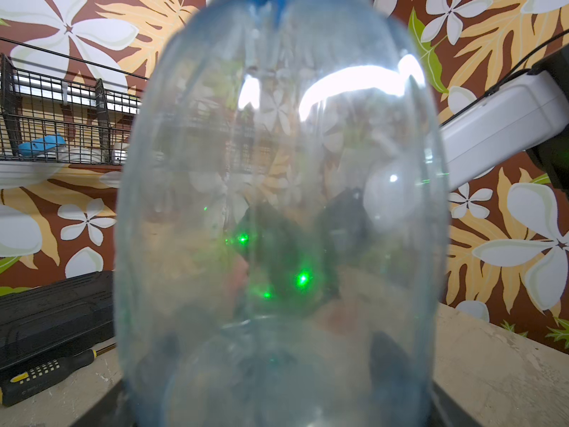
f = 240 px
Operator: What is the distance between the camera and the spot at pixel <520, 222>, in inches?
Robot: 22.0 in
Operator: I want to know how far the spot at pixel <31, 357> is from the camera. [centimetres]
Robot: 30.4 cm
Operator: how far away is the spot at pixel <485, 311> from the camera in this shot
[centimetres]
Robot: 62.2 cm
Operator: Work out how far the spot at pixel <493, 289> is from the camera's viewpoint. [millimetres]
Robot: 608 mm
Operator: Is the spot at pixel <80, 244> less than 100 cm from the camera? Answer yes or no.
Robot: yes
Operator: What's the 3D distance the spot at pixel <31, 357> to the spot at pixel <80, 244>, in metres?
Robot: 0.236 m
